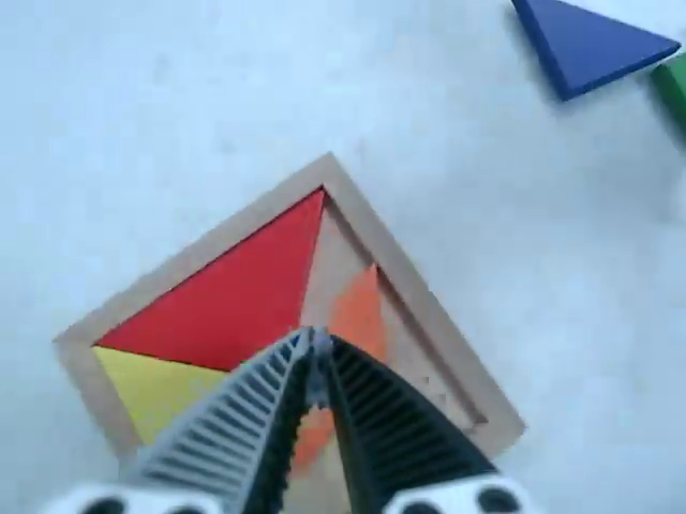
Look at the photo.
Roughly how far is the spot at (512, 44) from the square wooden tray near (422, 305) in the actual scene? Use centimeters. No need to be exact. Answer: Approximately 11 cm
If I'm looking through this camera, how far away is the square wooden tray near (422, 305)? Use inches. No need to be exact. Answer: Approximately 7 in
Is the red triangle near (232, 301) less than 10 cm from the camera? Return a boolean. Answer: False
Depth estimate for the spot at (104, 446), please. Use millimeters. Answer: Approximately 174 mm
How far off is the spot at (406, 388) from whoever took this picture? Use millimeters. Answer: Approximately 101 mm
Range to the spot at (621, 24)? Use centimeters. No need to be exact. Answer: Approximately 18 cm
